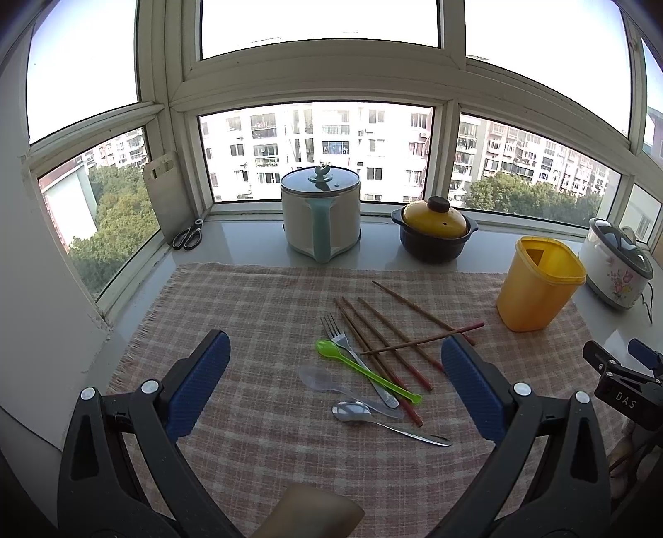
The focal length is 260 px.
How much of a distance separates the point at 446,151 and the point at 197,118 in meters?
0.666

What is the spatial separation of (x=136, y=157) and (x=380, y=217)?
67.7 cm

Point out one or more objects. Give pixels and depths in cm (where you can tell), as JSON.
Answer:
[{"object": "metal spoon", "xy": [354, 412], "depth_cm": 28.3}, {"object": "clear plastic spoon", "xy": [327, 383]}, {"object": "lidded white pot", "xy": [319, 219], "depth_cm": 43.9}, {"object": "green plastic spoon", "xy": [364, 370], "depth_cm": 32.7}, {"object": "yellow-lidded casserole", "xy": [433, 227], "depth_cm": 47.5}, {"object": "checked cloth", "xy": [257, 314], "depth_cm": 41.7}]

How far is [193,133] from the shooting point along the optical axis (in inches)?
22.22

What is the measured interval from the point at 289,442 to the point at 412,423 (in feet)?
0.506

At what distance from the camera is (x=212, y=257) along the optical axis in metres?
0.555

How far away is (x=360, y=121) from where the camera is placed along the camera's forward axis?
562mm

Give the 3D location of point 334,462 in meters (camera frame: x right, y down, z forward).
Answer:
(0.002, 0.236, 0.231)

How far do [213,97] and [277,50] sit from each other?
0.191 m

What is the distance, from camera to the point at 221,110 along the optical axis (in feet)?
1.775

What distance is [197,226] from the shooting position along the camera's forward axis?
64.2 centimetres

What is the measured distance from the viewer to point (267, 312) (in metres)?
0.422

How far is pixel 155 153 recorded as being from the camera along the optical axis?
20.44 inches

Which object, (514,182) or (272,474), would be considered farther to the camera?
(514,182)

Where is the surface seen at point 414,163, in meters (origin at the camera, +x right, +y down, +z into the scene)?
(0.214, -0.259, 0.616)

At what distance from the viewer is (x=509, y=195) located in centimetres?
63.0

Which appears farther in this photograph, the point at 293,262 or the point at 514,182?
the point at 514,182

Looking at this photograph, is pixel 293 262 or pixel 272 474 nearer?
pixel 272 474
